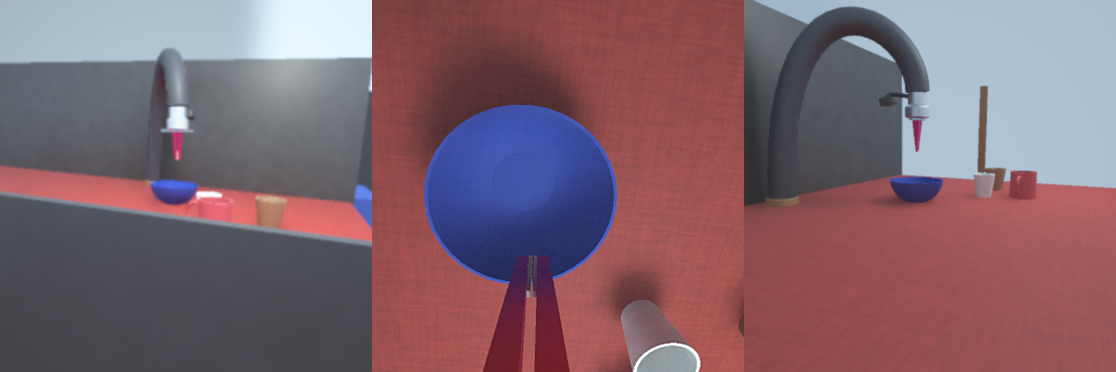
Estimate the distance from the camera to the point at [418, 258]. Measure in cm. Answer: approx. 32.3 cm
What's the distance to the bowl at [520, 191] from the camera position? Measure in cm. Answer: approx. 30.5 cm
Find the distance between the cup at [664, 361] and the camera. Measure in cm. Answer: approx. 34.7 cm
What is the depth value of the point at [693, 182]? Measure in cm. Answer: approx. 32.8 cm
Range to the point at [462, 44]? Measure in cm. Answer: approx. 25.8 cm
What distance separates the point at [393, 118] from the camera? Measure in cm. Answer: approx. 27.1 cm
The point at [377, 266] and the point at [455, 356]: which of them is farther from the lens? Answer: the point at [455, 356]
